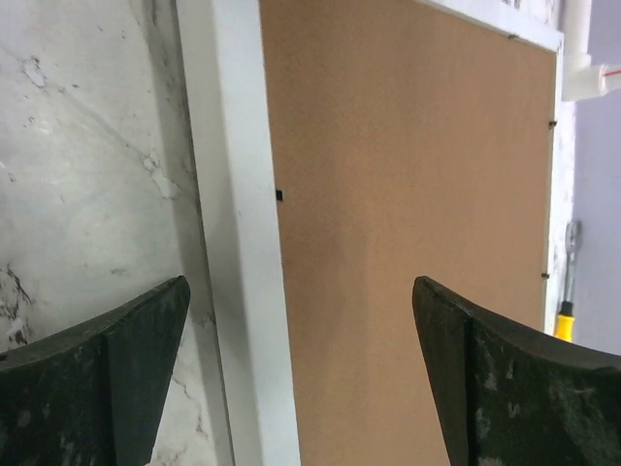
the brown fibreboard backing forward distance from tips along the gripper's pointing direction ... 0.110 m
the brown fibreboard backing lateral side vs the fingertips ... Right
